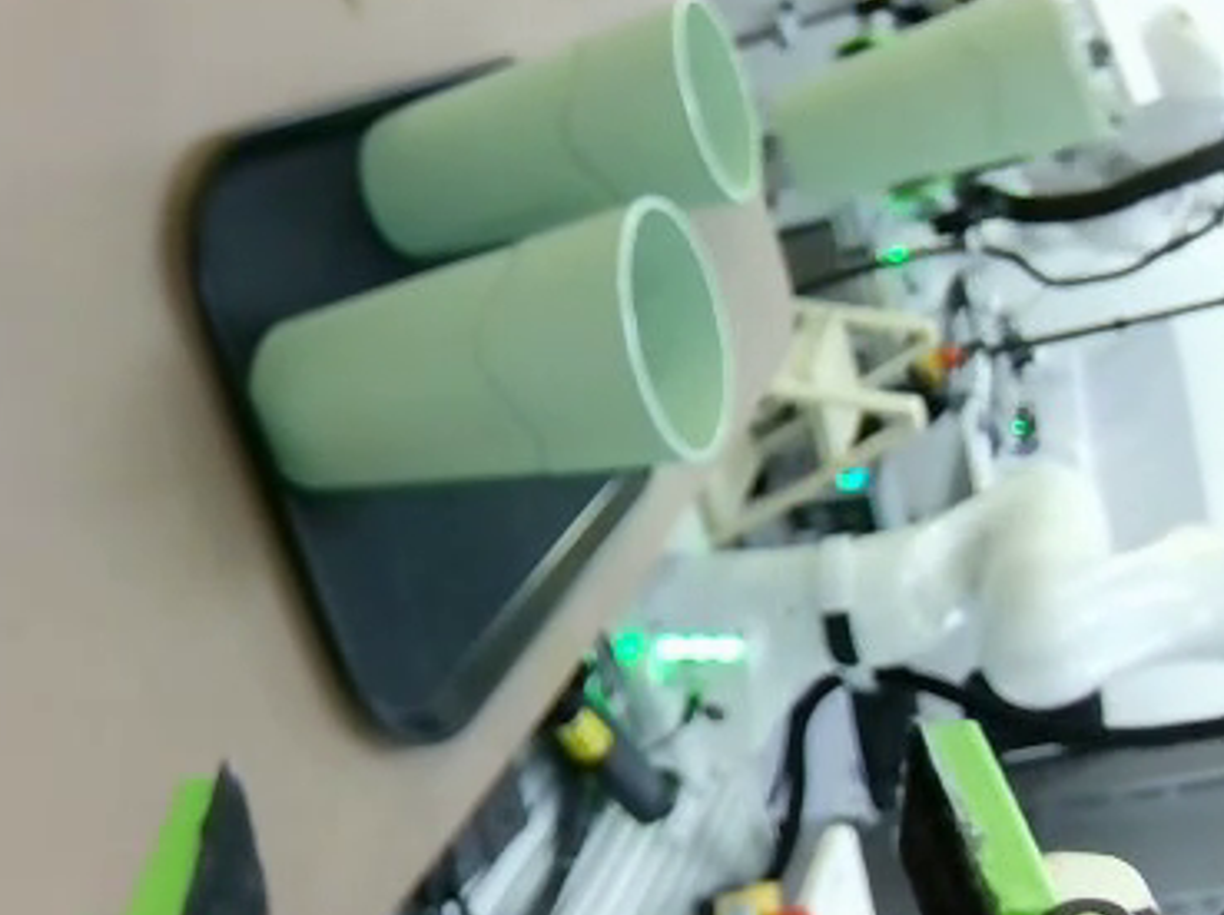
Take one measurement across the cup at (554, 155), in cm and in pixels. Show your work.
Actual span ~ 17.4 cm
Endpoints: (372, 221), (747, 87)
Apparent span = sqrt((747 - 372)**2 + (221 - 87)**2) = 398 px
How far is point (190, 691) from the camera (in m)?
0.39
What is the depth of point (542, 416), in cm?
37.8
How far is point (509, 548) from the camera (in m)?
0.58
